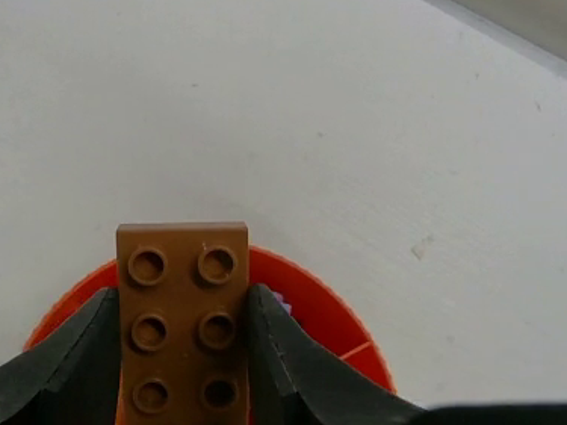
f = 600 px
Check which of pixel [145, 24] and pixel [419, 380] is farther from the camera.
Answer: Pixel [145, 24].
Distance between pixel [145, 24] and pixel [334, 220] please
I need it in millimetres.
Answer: 181 millimeters.
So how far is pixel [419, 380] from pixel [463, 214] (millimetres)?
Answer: 109 millimeters.
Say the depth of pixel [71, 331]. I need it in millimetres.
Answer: 107 millimeters.
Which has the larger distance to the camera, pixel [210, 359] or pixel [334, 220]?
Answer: Pixel [334, 220].
